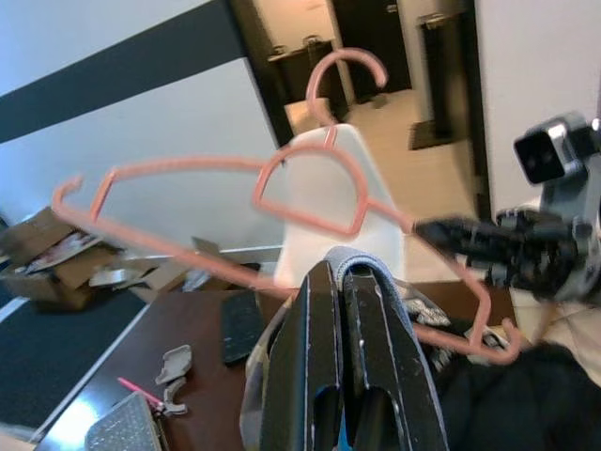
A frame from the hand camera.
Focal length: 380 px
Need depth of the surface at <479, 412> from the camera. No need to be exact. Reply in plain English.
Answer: 344 mm from the camera.
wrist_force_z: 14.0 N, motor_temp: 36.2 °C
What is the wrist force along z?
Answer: The wrist force along z is 14.0 N.
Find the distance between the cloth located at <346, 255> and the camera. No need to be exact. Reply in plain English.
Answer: Roughly 102 mm from the viewpoint.
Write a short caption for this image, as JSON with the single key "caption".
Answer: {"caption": "A pink hanger in front of a robot gripper in a cluttered room"}
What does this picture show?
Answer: A pink clothes hanger is in front of a gripper's dark fingers, with a brown table, a white chair, cardboard boxes and another robotic arm around it.
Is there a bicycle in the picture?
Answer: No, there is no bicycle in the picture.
